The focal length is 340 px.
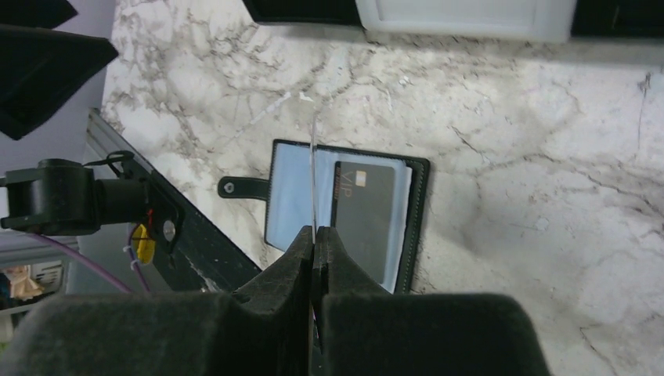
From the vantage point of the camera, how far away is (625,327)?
0.172 metres

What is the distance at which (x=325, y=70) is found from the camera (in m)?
0.289

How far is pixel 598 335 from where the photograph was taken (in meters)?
0.178

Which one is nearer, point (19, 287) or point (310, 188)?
point (310, 188)

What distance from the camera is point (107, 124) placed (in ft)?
1.968

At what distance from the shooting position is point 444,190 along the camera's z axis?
22.8cm

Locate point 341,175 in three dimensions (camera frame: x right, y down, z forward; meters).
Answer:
(0.005, -0.011, 0.264)

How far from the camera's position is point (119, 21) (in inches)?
22.00

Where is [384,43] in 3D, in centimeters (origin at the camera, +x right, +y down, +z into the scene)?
(3.8, -11.0, 25.4)

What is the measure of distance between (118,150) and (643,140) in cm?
66.1

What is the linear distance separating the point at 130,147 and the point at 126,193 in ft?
0.402

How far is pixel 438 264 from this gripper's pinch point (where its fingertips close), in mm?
118

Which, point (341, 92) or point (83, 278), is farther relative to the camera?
point (83, 278)

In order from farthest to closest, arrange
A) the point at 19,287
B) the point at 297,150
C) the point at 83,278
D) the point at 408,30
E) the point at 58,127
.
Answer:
the point at 19,287, the point at 83,278, the point at 58,127, the point at 297,150, the point at 408,30

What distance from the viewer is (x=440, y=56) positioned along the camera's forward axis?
227 millimetres

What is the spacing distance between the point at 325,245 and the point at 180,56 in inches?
16.67

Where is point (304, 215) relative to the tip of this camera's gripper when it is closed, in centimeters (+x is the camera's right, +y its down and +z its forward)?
(-2.0, 0.3, 14.7)

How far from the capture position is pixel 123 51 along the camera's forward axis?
550mm

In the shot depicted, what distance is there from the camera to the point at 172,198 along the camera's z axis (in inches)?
17.94

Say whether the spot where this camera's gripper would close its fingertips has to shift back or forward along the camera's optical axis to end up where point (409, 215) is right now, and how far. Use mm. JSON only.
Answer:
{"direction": "forward", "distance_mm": 87}

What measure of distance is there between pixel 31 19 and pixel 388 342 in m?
0.373

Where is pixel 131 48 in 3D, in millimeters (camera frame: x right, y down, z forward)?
(-323, -224, 532)

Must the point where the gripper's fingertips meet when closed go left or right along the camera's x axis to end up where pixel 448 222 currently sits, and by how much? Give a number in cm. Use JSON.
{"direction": "right", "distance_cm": 8.3}

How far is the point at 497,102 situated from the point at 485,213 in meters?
0.069

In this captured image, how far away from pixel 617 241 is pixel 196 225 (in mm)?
405

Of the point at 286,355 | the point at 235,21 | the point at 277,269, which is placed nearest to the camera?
the point at 286,355

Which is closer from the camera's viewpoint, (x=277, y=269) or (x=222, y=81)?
(x=277, y=269)
